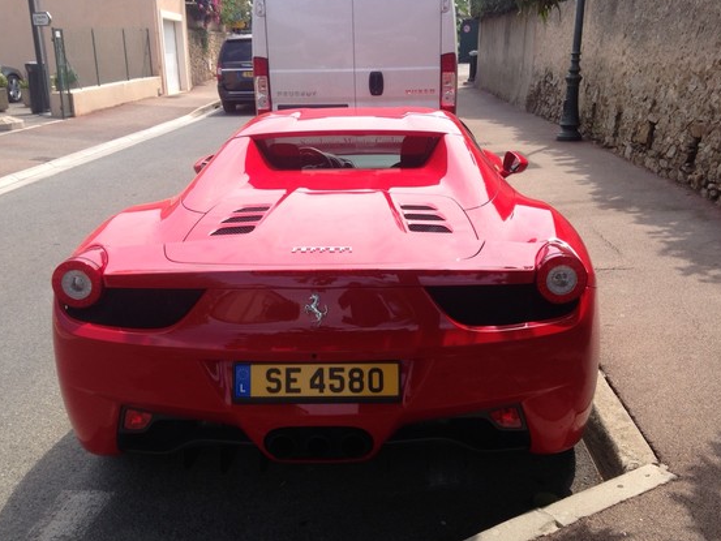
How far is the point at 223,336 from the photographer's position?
261 cm

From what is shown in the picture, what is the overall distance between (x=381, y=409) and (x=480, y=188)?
128 centimetres

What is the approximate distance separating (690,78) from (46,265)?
7.10m

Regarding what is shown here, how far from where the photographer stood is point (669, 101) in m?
9.55

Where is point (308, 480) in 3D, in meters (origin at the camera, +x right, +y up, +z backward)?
(-0.22, -0.89, -3.35)

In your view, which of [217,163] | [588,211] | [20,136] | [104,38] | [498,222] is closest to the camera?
[498,222]

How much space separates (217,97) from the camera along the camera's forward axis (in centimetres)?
2754

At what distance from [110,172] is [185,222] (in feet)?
30.5

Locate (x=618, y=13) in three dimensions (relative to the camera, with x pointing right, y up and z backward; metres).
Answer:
(3.98, 3.96, -12.08)

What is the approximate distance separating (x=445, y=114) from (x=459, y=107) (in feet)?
55.8

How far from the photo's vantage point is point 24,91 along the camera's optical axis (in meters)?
21.8

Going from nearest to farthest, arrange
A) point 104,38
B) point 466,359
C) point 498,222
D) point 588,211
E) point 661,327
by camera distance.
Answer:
point 466,359 < point 498,222 < point 661,327 < point 588,211 < point 104,38

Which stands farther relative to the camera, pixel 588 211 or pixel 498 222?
pixel 588 211

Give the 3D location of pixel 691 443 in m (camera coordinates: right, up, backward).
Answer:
(1.38, -0.72, -3.25)

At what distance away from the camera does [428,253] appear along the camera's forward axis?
2712 mm

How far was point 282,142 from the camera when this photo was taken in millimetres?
4193

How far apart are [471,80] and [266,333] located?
105 feet

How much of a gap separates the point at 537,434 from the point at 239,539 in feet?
3.80

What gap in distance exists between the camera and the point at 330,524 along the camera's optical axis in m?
3.02

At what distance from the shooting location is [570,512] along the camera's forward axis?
109 inches

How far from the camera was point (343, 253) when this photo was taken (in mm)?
2692

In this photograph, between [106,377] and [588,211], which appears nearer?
[106,377]

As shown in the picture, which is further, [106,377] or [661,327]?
[661,327]
